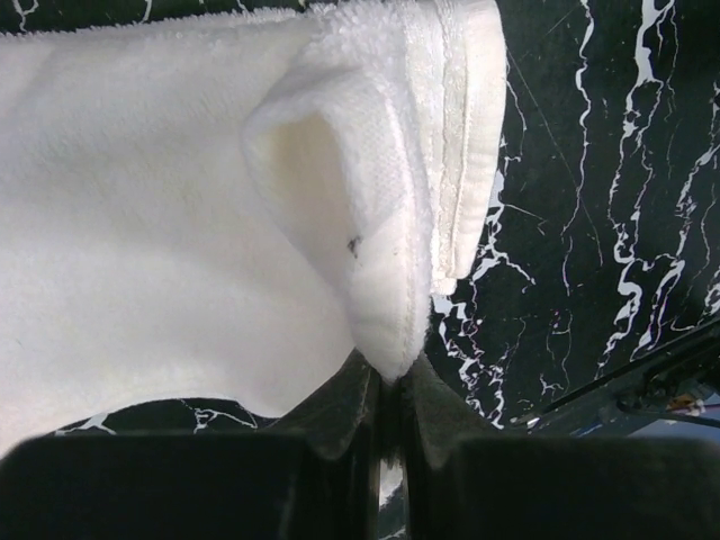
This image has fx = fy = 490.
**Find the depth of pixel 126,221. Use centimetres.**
roughly 19.3cm

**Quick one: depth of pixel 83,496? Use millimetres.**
roughly 32mm

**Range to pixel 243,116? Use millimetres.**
roughly 174mm

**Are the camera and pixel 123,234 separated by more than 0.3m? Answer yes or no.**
no

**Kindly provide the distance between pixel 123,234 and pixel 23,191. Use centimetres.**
roughly 3.4cm

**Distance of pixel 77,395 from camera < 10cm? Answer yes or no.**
no

